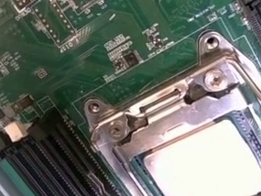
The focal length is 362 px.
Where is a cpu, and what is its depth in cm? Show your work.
Location: (211, 167)
Edge pixels: (164, 195), (251, 152)
Size in pixels = sqrt((251 - 164)^2 + (195 - 152)^2) = 97 px
Actual size: about 4.2 cm
Distance = focal length * actual size / size in pixels = 362 * 4.2 / 97 = 15.7 cm
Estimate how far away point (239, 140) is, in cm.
14.7
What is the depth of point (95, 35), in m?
0.149
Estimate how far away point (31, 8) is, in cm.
15.0
